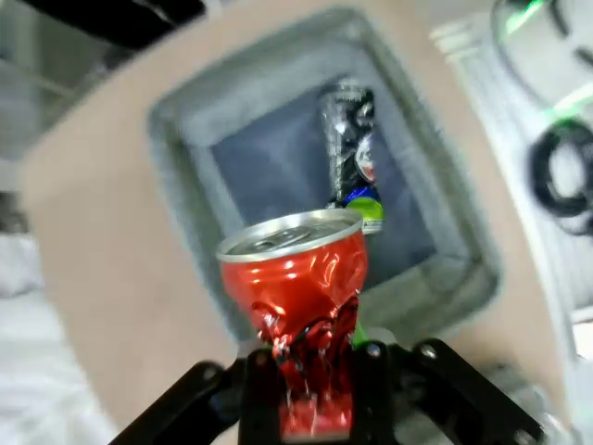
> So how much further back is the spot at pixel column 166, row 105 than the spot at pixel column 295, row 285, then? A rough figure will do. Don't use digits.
seventeen centimetres
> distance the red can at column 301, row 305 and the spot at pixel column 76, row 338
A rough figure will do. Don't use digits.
forty-three centimetres
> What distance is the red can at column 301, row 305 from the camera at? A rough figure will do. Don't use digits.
eleven centimetres
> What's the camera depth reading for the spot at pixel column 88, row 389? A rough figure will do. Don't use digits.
thirty-eight centimetres
